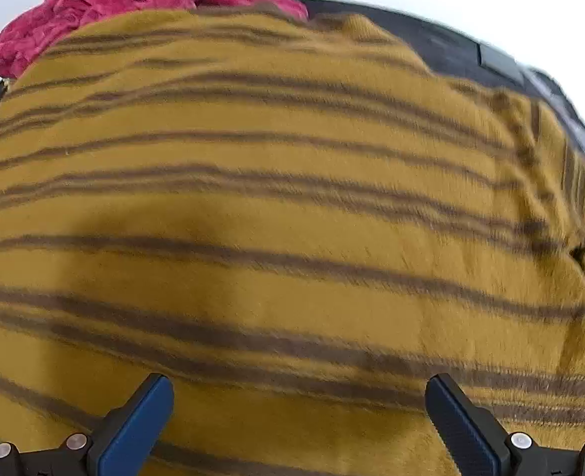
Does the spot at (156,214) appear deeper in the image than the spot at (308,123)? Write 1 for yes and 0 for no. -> 0
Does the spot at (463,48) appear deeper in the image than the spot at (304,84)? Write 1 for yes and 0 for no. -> 1
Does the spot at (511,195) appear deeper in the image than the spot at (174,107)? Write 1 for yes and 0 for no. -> 0
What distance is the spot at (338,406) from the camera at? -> 11.8 centimetres
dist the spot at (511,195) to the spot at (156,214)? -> 22.4 centimetres
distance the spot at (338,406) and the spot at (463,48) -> 52.8 centimetres
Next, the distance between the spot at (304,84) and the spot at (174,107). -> 9.4 centimetres
